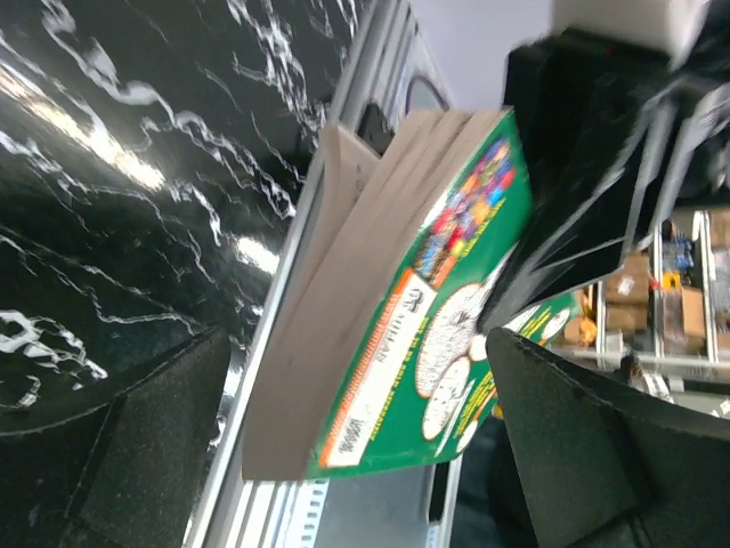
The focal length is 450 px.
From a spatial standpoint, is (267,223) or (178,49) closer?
(178,49)

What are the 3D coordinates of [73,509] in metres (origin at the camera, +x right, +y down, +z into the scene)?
(-0.046, 0.036, 0.068)

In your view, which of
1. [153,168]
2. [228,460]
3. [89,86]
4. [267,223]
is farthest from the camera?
[267,223]

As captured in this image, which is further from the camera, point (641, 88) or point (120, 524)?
point (641, 88)

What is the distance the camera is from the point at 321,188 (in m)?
0.478

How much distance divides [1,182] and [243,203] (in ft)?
0.565

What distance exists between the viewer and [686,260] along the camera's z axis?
10.996ft

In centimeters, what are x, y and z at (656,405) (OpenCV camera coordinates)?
(5.4, 2.4, 8.2)

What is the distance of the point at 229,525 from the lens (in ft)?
1.210

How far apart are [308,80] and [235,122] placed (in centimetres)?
12.1

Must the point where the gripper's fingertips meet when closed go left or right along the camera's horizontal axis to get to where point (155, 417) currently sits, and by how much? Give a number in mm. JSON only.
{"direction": "left", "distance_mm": 43}

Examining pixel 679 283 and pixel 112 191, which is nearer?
pixel 112 191

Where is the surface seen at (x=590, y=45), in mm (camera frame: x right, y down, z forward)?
(89, -93, 175)

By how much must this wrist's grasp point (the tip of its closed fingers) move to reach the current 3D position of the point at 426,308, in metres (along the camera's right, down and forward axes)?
(0.023, -0.009, 0.008)

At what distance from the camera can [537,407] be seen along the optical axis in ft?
0.356

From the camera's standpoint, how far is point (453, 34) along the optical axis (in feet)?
2.246

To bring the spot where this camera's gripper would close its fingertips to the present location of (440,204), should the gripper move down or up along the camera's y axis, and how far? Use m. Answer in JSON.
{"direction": "up", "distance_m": 0.041}

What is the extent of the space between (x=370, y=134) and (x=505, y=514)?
91.6 cm

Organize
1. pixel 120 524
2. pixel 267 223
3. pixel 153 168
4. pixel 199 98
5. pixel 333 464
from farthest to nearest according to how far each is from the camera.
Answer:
1. pixel 267 223
2. pixel 199 98
3. pixel 153 168
4. pixel 333 464
5. pixel 120 524

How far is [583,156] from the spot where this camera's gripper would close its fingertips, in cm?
11.1

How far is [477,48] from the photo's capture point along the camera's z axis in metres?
0.697

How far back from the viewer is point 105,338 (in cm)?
28.1

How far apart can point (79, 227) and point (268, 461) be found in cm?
21.6

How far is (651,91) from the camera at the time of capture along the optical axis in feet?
0.491

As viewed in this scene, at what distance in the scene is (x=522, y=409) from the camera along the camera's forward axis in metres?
0.118

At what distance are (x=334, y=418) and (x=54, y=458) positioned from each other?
0.082m

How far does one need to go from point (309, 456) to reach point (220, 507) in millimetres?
286
